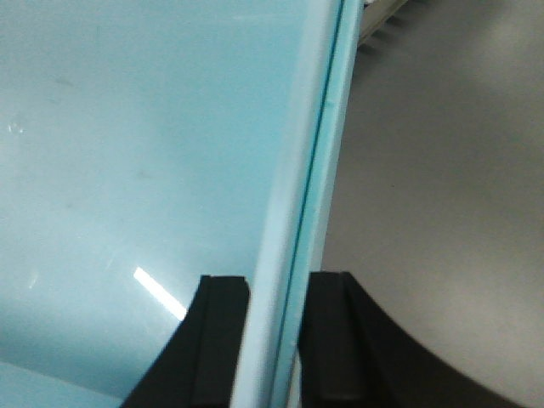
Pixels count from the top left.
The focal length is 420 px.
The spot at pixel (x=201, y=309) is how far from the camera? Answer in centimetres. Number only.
9.4
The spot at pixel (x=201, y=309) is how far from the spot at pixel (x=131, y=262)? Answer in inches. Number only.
4.3
